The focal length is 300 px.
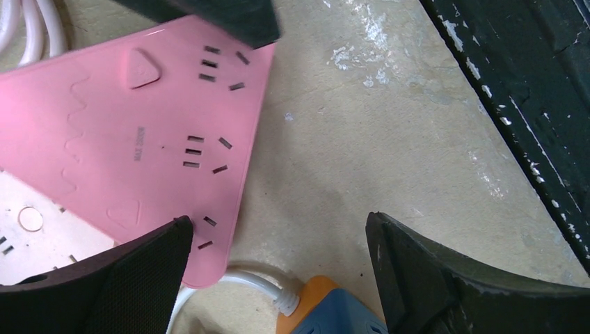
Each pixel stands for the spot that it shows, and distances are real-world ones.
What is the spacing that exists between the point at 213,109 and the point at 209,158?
0.92 inches

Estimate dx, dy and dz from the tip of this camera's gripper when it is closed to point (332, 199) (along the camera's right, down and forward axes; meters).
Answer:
(0.028, -0.006, 0.035)

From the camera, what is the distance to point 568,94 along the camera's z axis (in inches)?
6.46

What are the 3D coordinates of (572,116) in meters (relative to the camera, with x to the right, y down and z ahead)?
(0.153, -0.030, 0.166)

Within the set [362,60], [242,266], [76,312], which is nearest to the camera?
[76,312]

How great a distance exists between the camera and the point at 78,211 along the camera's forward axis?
0.13 metres

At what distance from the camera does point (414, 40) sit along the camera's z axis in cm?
16.8

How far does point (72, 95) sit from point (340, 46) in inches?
5.23

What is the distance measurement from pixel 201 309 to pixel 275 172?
0.11 meters

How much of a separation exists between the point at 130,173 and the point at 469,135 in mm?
181

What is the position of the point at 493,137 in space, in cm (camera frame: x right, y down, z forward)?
(11.3, -1.9, 17.3)

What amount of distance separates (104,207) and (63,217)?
5.5cm

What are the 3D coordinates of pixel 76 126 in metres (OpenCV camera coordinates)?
(-0.093, -0.018, 0.123)

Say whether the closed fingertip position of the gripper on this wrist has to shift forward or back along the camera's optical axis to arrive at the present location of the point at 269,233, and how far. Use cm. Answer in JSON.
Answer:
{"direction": "forward", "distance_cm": 4.1}

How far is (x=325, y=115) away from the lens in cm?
17.7

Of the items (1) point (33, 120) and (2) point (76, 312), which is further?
(1) point (33, 120)

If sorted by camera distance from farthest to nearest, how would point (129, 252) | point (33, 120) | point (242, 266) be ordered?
1. point (242, 266)
2. point (33, 120)
3. point (129, 252)

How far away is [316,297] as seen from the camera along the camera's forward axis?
0.17 metres

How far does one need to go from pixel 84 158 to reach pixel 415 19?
0.18 metres

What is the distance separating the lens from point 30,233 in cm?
16.8

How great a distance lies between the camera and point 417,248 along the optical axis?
0.10 metres

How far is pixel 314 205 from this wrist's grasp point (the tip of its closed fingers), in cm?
4.0

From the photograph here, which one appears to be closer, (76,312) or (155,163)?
(76,312)

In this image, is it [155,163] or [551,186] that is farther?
[551,186]

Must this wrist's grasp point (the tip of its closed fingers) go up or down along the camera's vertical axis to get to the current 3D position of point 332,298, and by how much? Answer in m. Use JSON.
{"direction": "down", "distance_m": 0.042}

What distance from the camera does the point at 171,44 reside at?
0.13 meters

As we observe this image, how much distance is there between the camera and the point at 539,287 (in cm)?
6.5
